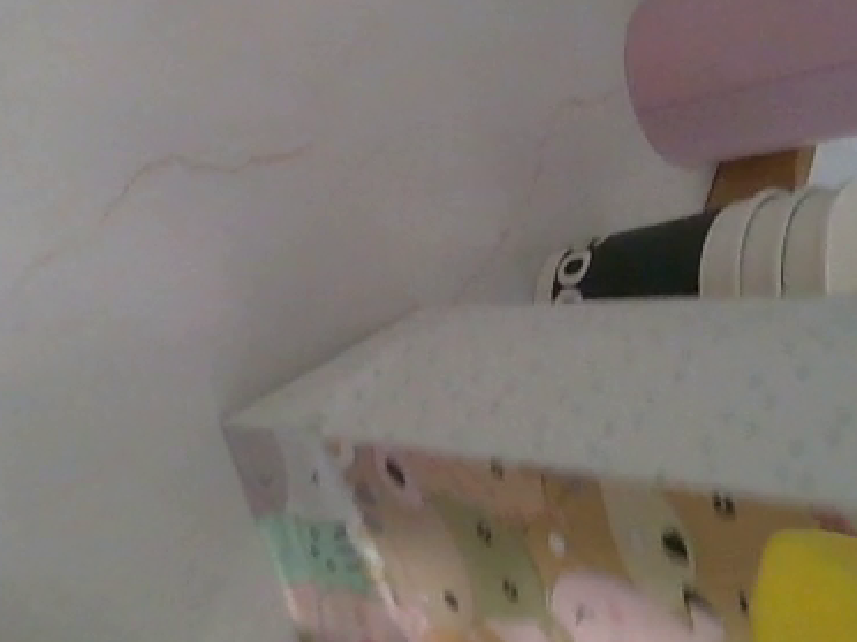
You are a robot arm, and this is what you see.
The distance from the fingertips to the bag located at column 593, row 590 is 14.5 cm.
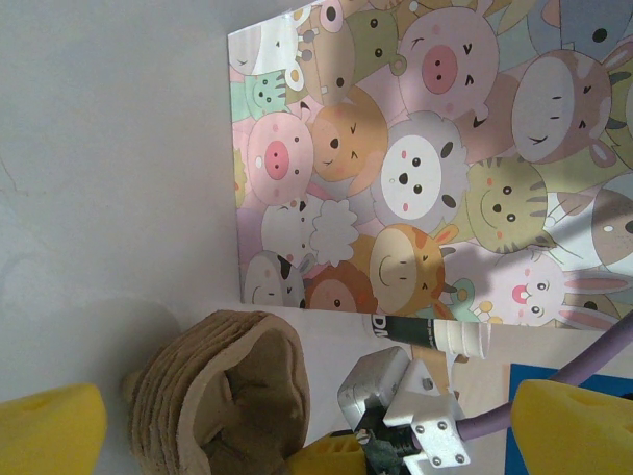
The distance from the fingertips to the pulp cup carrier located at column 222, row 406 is 18.2 cm.
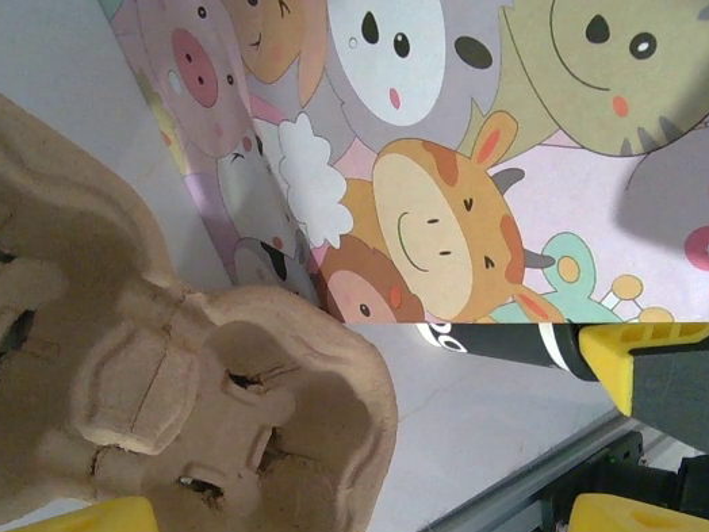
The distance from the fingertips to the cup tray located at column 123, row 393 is 9.3 cm.
